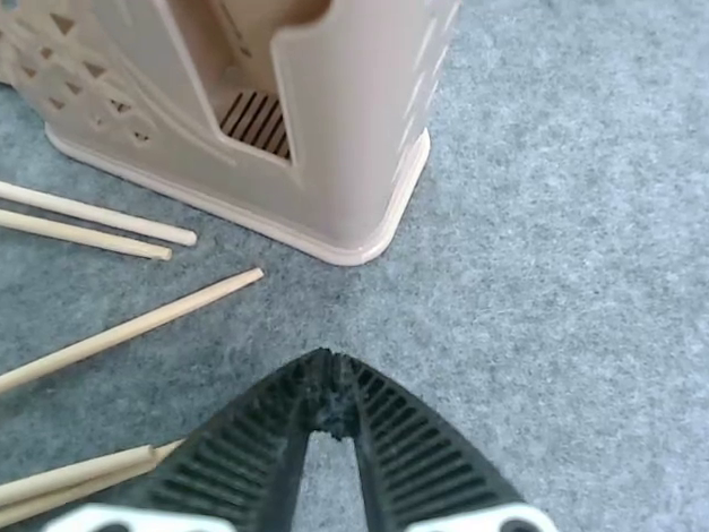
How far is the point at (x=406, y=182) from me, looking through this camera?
189 millimeters
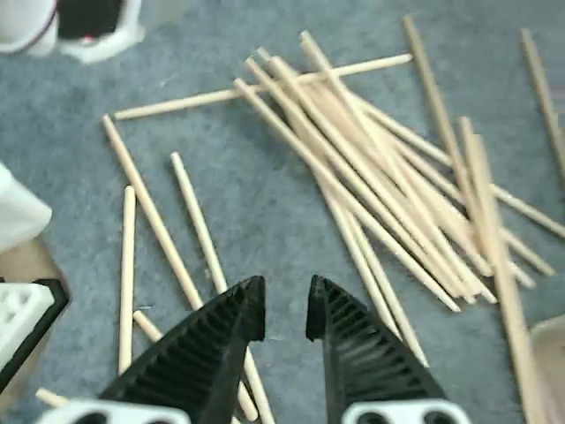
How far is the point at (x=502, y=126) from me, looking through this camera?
297 millimeters
